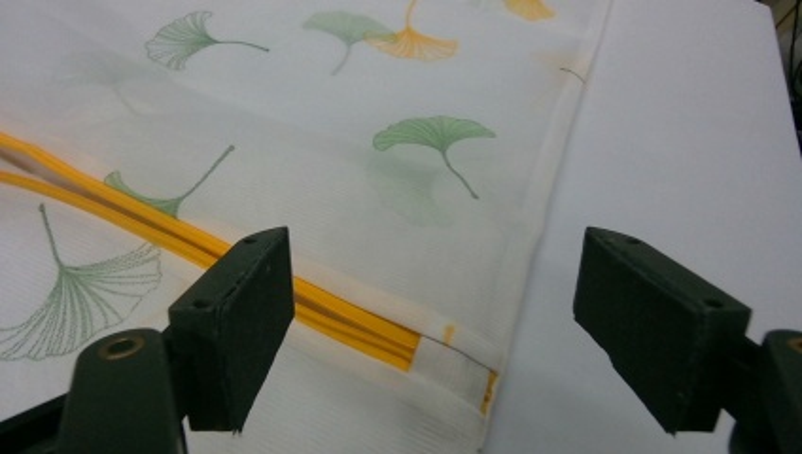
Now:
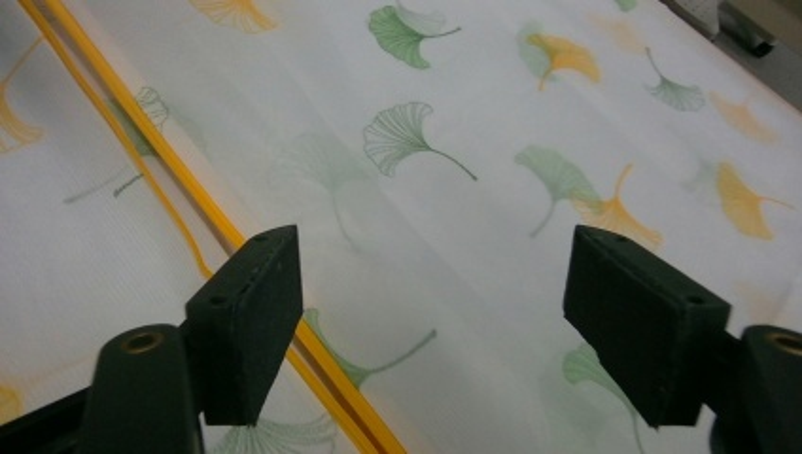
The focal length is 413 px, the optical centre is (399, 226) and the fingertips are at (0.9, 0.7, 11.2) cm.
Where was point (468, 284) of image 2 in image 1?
[275, 120]
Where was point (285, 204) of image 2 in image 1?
[66, 108]
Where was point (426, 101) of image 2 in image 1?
[204, 9]
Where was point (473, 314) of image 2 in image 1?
[284, 137]
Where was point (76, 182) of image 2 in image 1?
out of view
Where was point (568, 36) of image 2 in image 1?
out of view
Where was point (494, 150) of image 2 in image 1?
[280, 25]
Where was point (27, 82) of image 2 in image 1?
out of view
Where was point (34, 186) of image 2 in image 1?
out of view
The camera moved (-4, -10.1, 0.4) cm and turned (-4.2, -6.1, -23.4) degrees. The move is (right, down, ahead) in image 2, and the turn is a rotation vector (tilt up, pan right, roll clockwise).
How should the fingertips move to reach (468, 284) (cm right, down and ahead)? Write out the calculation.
Same point in image 1: (275, 120)
Lens distortion: small
With the camera's turn undone = (275, 120) rotated by (4.2, 6.1, 23.4) degrees = (376, 58)
Parallax in y = 58 - 284 = -226 px
Pixels from centre = 58 - 226 = -168 px
Depth = (focal length · move down - pixels from centre · move ahead) / parallax = (413 · (-10.1) - (-168) · 0.4) / (-226) = (-4171.3 - (-67.2)) / (-226) = -4104.1 / (-226) = 18.2 cm
Right of the camera = (x - centre x) · depth / focal length = (468 - 399) · 18.2 / 413 = 3.0 cm
Down from the camera = (y - centre y) · depth / focal length = (284 - 226) · 18.2 / 413 = 2.6 cm
From the fingertips = (right, down, depth) - fingertips = (3.0, 2.6, 18.2) - (0.9, 0.7, 11.2) = (2.1, 1.9, 7.0) cm
Between the fingers? no
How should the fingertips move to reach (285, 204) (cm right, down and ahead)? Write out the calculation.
Same point in image 1: (66, 108)
Lens distortion: small
With the camera's turn undone = (66, 108) rotated by (4.2, 6.1, 23.4) degrees = (198, -26)
Parallax in y = -26 - 204 = -230 px
Pixels from centre = -26 - 226 = -252 px
Depth = (focal length · move down - pixels from centre · move ahead) / parallax = (413 · (-10.1) - (-252) · 0.4) / (-230) = (-4171.3 - (-100.8)) / (-230) = -4070.5 / (-230) = 17.7 cm
Right of the camera = (x - centre x) · depth / focal length = (285 - 399) · 17.7 / 413 = -4.9 cm
Down from the camera = (y - centre y) · depth / focal length = (204 - 226) · 17.7 / 413 = -0.9 cm
From the fingertips = (right, down, depth) - fingertips = (-4.9, -0.9, 17.7) - (0.9, 0.7, 11.2) = (-5.8, -1.6, 6.5) cm
Between the fingers? no
